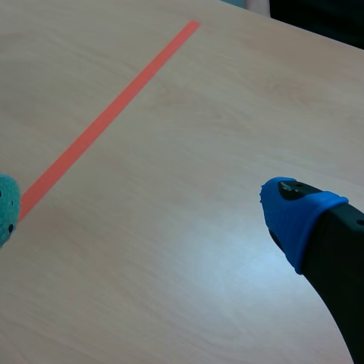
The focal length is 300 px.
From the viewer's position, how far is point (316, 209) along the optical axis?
3.51 inches

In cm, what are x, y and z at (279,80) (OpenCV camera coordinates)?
(15.4, -16.0, 47.4)

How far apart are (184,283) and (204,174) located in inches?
5.22

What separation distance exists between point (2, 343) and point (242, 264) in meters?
0.234

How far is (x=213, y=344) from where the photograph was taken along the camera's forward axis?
27.1cm

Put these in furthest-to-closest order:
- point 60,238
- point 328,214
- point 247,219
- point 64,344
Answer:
point 247,219 > point 60,238 > point 64,344 > point 328,214

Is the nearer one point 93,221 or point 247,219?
point 93,221

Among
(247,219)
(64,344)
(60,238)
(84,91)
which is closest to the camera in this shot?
(64,344)

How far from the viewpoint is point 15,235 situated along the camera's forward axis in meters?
0.295

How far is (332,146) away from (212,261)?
0.798ft

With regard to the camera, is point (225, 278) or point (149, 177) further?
point (149, 177)

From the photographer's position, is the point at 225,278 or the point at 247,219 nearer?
the point at 225,278

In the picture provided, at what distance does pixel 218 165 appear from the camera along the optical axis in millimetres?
374

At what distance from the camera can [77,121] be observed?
15.03 inches

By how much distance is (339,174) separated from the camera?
0.391 m

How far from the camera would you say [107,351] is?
0.839ft

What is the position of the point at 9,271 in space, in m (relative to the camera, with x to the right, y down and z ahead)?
(-0.167, 0.087, 0.277)

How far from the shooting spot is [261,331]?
11.11 inches

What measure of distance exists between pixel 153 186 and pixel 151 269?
0.317ft

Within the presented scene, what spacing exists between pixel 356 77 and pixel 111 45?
41.0cm

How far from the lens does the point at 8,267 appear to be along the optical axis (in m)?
0.279

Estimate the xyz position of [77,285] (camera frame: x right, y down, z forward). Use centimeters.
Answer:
(-10.0, 9.9, 28.0)
